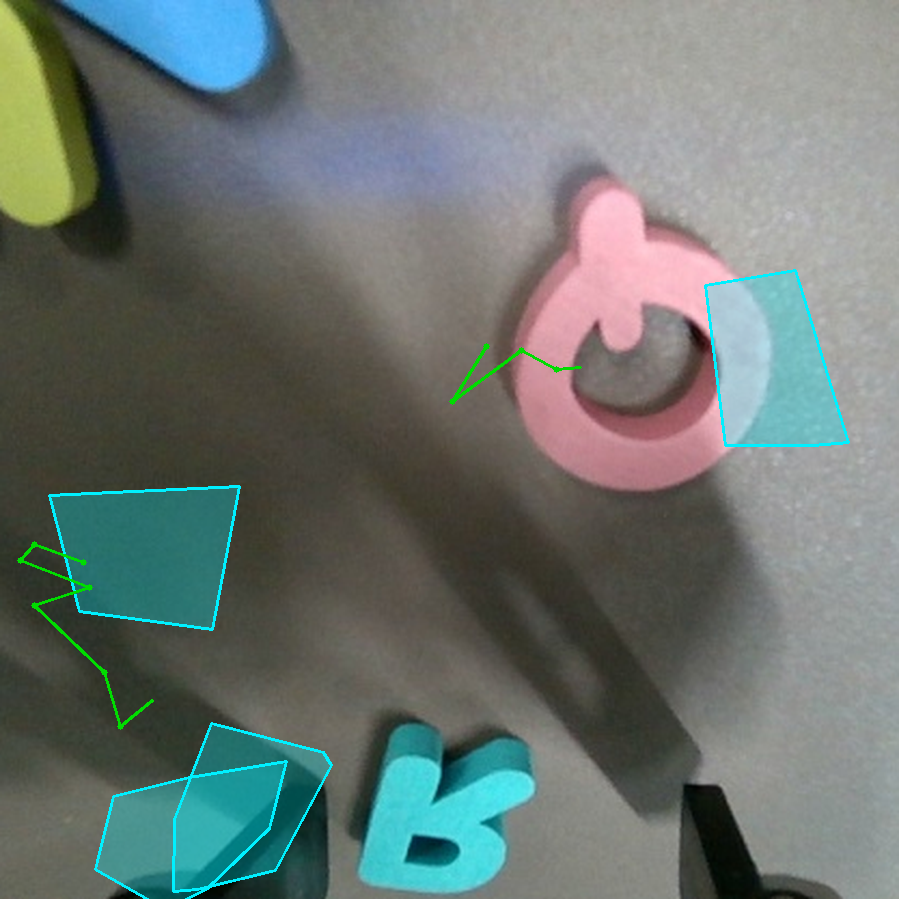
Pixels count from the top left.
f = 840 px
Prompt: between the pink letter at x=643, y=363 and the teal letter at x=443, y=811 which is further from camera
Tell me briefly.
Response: The teal letter is the more distant one.

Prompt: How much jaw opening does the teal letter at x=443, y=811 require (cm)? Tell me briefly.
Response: About 2.3 cm.

